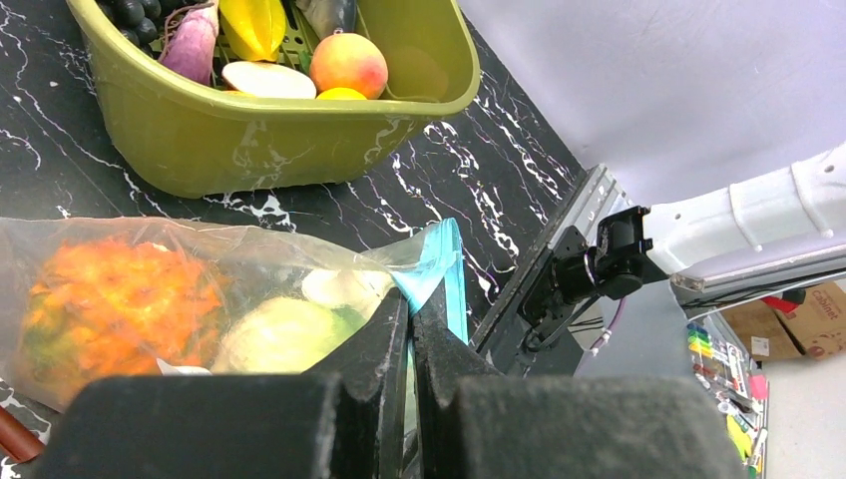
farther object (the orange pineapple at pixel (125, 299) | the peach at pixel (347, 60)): peach
